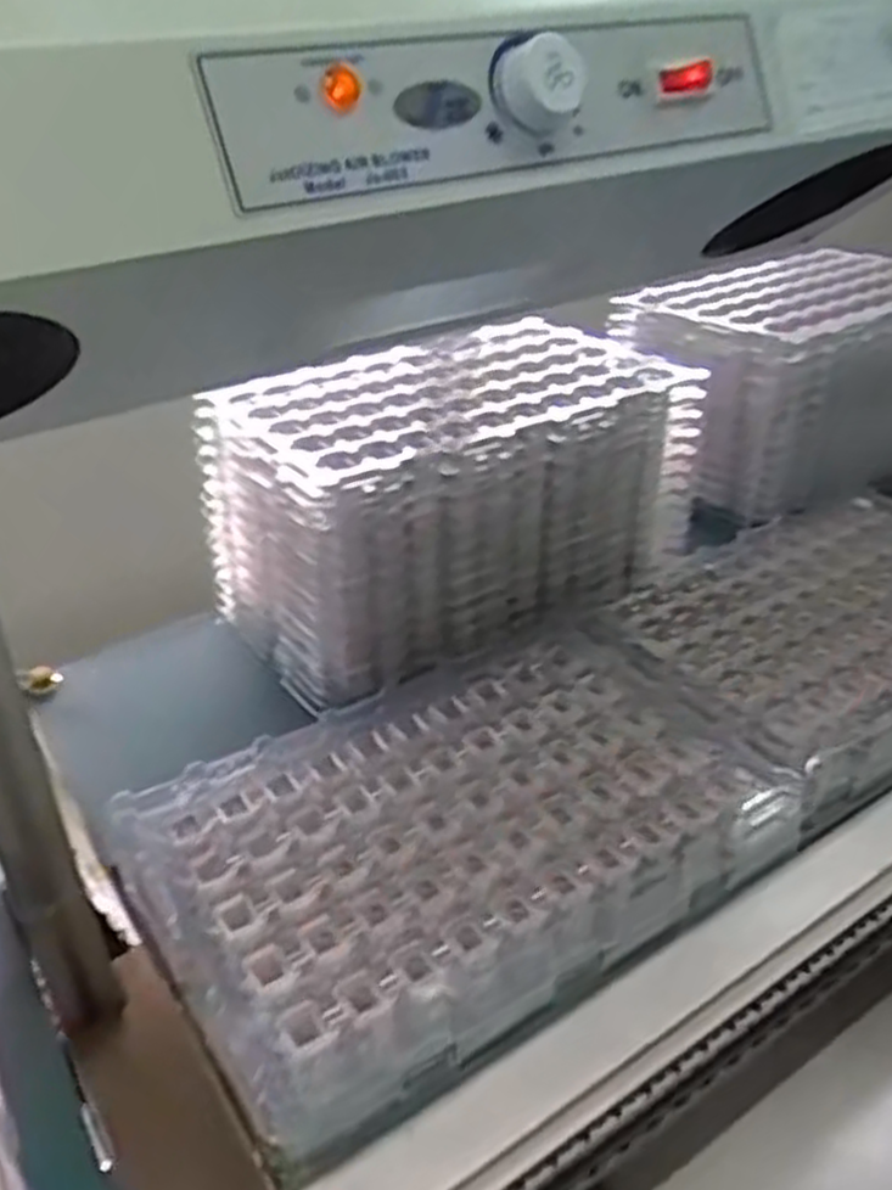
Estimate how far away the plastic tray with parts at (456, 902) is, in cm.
54.0
